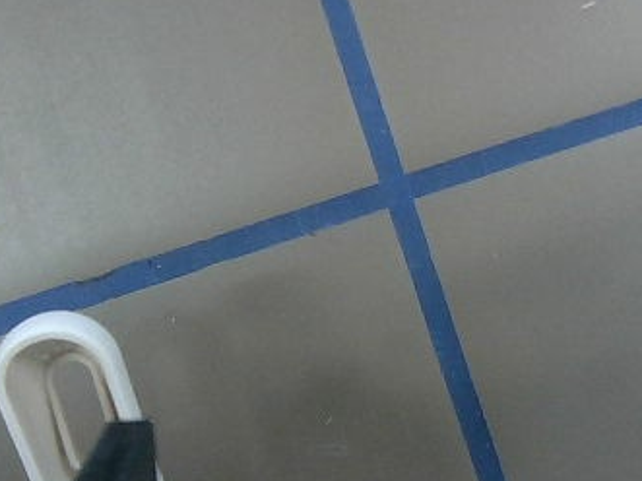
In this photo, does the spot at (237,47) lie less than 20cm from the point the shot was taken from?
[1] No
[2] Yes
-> 1
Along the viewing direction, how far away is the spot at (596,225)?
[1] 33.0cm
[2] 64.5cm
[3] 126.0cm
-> 1
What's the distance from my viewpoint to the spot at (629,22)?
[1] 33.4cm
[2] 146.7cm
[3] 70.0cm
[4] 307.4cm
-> 1
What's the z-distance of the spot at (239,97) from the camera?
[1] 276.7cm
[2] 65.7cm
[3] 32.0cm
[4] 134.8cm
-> 3
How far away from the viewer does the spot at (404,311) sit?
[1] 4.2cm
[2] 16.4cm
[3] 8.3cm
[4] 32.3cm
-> 4
